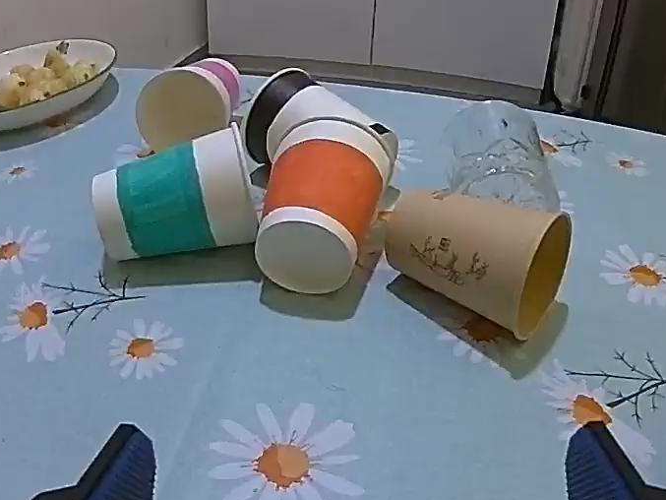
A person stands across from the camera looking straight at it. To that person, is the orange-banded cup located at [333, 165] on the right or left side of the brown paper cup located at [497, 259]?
Right

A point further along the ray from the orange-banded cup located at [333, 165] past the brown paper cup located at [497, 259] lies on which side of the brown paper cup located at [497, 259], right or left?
Right

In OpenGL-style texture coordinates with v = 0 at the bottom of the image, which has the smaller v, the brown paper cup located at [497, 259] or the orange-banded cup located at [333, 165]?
The brown paper cup

